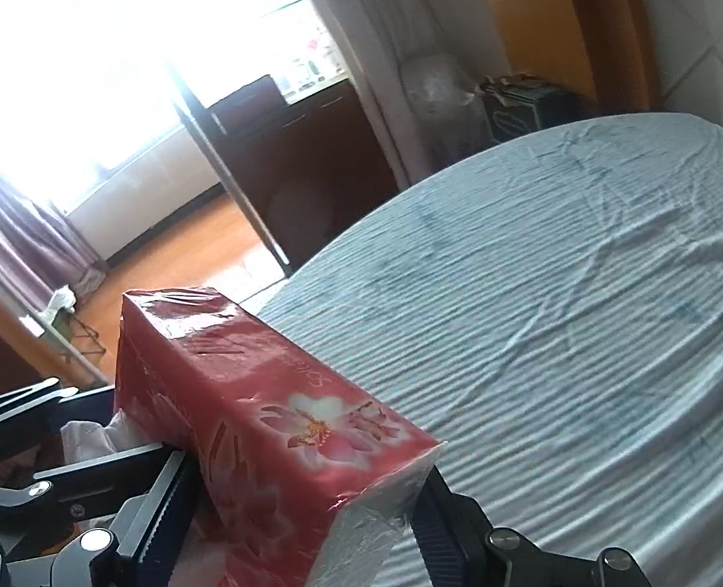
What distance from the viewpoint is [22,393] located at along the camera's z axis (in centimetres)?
15.1

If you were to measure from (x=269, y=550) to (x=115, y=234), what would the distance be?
14.223 feet

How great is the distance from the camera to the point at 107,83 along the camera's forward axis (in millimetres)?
2887

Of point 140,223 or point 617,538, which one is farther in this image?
point 140,223

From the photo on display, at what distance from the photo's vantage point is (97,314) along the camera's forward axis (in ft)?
9.714

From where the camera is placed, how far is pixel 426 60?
1.298 metres

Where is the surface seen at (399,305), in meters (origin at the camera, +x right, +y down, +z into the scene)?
(0.041, 0.013, 0.444)

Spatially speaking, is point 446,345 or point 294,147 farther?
point 294,147

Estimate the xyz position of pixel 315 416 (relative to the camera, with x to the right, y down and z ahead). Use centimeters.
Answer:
(-1.1, 2.9, 9.4)

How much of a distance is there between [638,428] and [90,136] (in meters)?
4.260

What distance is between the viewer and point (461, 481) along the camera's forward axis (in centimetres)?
27.4

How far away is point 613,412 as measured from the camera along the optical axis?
0.264 m

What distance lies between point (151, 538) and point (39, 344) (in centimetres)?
243.6

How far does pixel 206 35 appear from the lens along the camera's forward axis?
1.370 m

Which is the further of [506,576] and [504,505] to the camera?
[504,505]

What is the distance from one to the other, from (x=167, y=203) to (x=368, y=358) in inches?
152.19

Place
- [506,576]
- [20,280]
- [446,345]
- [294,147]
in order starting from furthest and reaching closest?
[20,280] → [294,147] → [446,345] → [506,576]

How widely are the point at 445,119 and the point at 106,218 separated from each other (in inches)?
139.53

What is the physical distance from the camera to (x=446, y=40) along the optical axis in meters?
1.370

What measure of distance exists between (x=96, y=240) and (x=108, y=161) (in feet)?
2.809

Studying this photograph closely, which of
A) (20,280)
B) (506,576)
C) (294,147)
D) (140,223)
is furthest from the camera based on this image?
(140,223)

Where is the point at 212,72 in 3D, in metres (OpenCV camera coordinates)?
(-0.565, -0.936, 1.431)

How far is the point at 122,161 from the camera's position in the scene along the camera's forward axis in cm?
331.9
